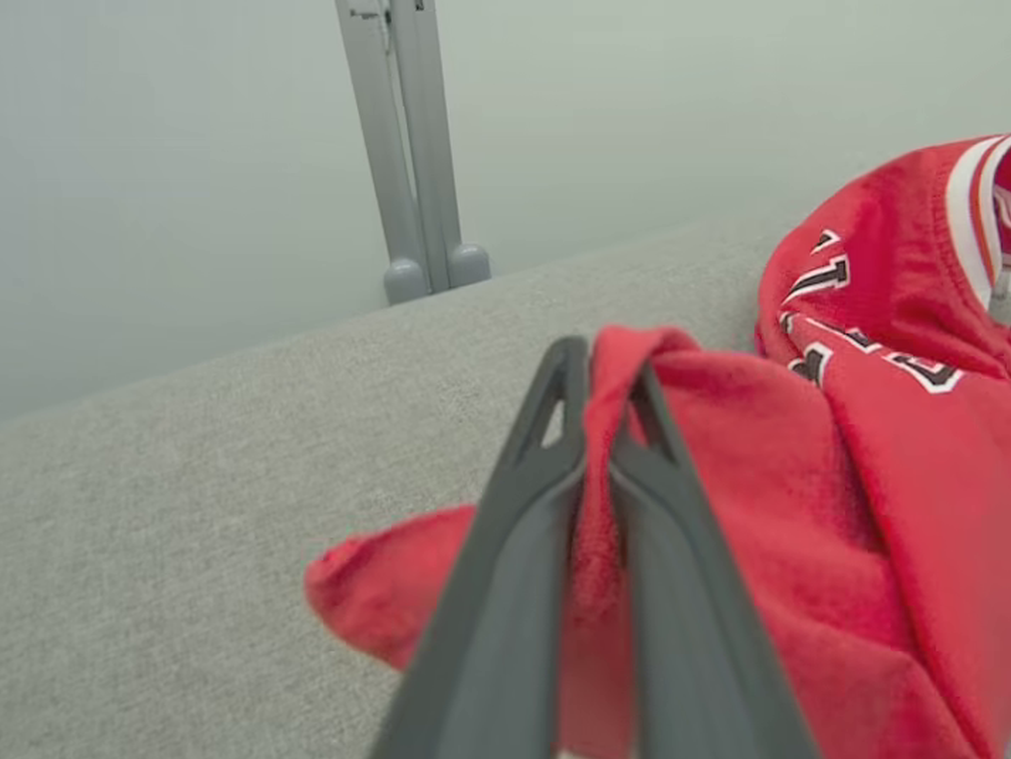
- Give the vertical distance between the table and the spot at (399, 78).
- It's 1.3 inches up.
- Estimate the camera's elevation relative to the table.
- The camera is at 8.4 inches.
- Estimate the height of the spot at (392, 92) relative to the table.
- It's 0.9 inches up.
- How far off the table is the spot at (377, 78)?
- Its height is 1.4 inches.
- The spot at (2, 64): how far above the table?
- It's 3.4 inches up.
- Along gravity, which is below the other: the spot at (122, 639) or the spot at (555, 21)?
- The spot at (122, 639) is lower.
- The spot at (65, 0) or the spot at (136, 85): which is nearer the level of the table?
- The spot at (136, 85) is lower.
